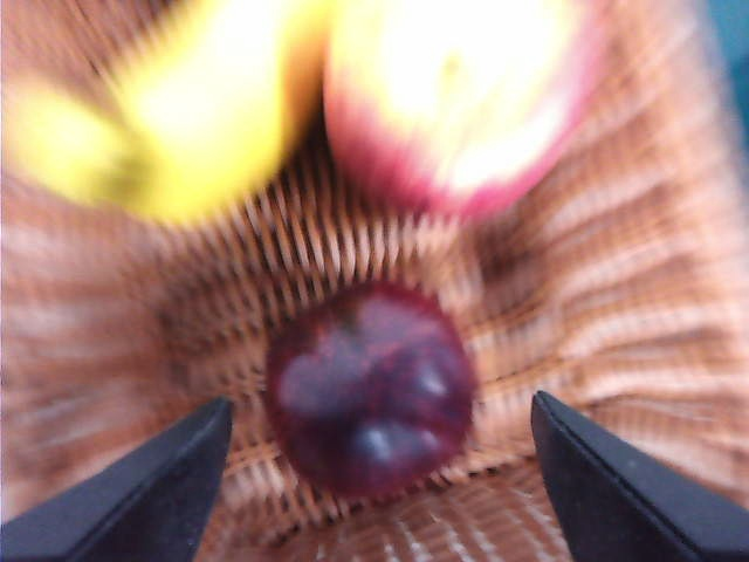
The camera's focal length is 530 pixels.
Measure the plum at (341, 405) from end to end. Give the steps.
Real span ≈ 5.7 cm
Opposite edges: (277, 438), (462, 346)
Apparent span = √((462 − 277)² + (438 − 346)²) = 207 px
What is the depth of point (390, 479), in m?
0.14
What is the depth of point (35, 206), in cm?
14.7
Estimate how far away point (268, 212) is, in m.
0.20
